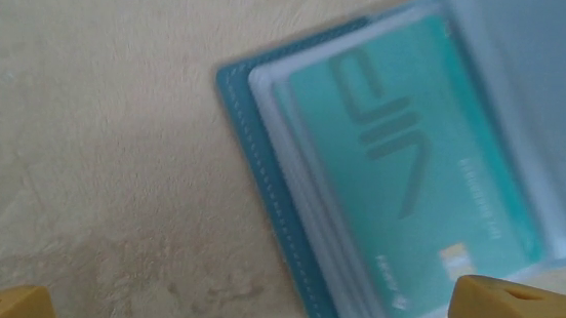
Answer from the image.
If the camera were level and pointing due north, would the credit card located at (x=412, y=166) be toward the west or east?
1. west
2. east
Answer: 2
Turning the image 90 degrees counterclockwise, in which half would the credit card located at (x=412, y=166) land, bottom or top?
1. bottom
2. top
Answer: 2
